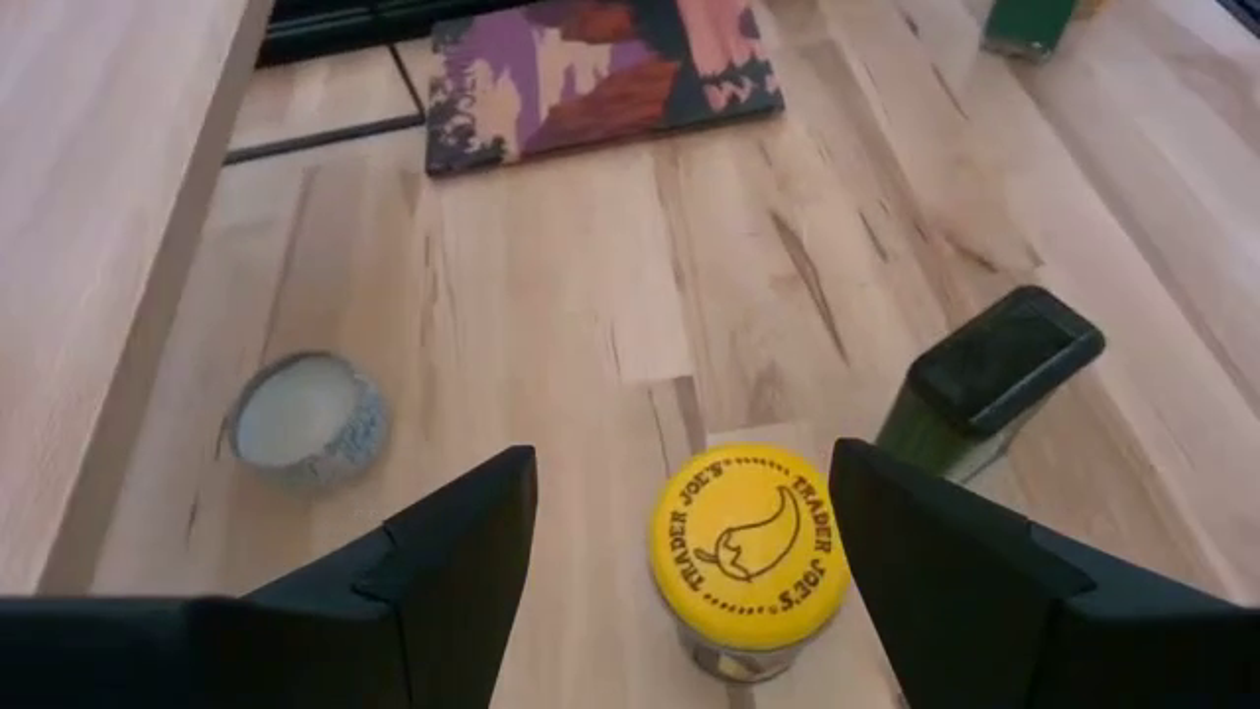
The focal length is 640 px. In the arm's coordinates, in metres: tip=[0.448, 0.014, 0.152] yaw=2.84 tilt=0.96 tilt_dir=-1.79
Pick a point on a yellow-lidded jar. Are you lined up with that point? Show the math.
Yellow-lidded jar: pixel (751, 568)
Going straight down, the gripper lands at: (703, 554)
Error right in the picture ≈ 0.010 m
Error up in the picture ≈ -0.003 m
Picture right, in the arm's axes = (cos(yaw), sin(yaw)) = (cos(2.84), sin(2.84)) = (-0.955, 0.297)
Picture up, in the arm's axes = (-sin(yaw), cos(yaw)) = (-0.297, -0.955)
Move = error right × picture right + error up × picture up = 0.010 × (-0.955, 0.297) + (-0.003) × (-0.297, -0.955) = (-0.009, 0.006) m
New position = tip + move = (0.448, 0.014) + (-0.009, 0.006) = (0.439, 0.020) m
Length of the move = √((-0.009)² + 0.006²) = 0.011 m
Lined up (within 0.02 m)? 0.011 < 0.02, so yes
